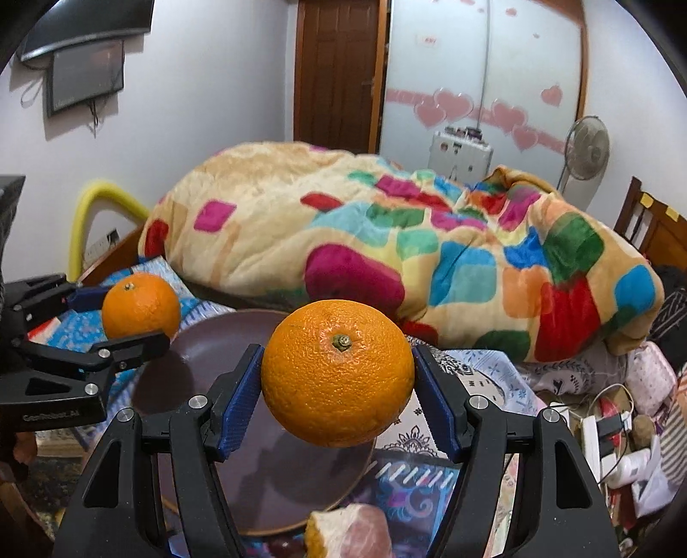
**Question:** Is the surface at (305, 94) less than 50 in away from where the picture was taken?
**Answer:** No.

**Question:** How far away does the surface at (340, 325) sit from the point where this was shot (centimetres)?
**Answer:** It's roughly 10.0 cm from the lens.

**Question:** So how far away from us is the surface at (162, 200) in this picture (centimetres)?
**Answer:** It's about 58.9 cm away.

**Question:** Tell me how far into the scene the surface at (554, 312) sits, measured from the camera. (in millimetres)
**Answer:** The depth is 341 mm.

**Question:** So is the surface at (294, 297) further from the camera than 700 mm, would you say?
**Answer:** No.

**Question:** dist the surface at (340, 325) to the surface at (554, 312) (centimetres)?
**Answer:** 44.7 cm or so.

